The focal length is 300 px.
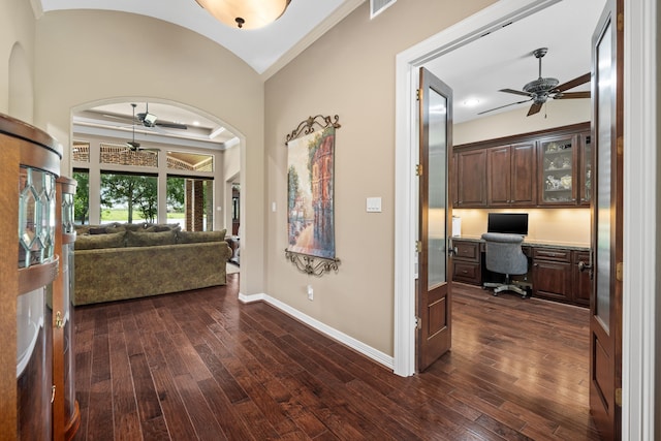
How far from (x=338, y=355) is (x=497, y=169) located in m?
4.31

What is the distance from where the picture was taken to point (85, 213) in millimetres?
7555

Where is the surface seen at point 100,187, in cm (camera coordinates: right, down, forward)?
(-594, -85, 778)

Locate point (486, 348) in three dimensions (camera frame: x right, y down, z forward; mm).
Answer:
(1451, 1188, 2791)

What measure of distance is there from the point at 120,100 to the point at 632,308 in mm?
4536

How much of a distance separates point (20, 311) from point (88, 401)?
1644 millimetres

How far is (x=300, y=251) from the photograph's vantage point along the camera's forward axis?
136 inches

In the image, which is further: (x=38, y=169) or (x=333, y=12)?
(x=333, y=12)

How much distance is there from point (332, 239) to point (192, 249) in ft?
8.89

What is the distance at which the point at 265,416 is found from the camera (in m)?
1.83

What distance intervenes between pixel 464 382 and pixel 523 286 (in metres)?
3.27

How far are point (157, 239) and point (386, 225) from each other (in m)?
3.66

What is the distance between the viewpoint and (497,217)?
5.27 meters

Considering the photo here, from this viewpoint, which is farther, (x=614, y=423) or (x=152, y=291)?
(x=152, y=291)

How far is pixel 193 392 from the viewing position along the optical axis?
80.9 inches

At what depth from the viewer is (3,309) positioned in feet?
2.33

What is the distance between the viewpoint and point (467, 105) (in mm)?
5031

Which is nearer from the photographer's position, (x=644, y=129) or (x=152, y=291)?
(x=644, y=129)

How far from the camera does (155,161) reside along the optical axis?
852 centimetres

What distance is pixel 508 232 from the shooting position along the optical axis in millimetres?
5094

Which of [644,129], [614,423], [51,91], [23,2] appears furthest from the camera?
[51,91]

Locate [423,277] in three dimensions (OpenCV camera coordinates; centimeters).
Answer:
(73, 45, 237)

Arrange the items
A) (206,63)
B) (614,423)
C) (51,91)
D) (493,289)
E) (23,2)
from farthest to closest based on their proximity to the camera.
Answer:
1. (493,289)
2. (206,63)
3. (51,91)
4. (23,2)
5. (614,423)
